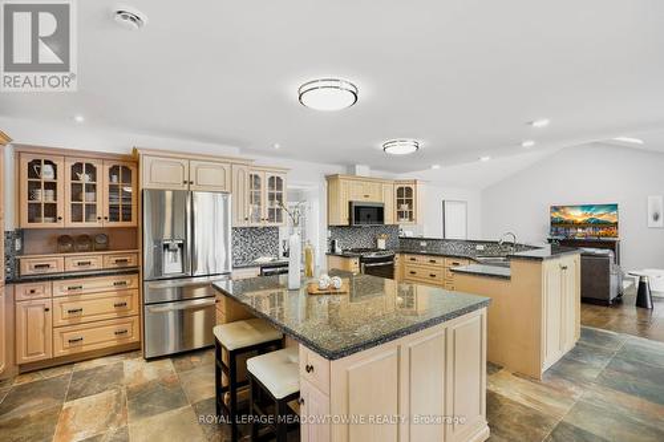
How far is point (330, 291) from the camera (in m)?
2.174
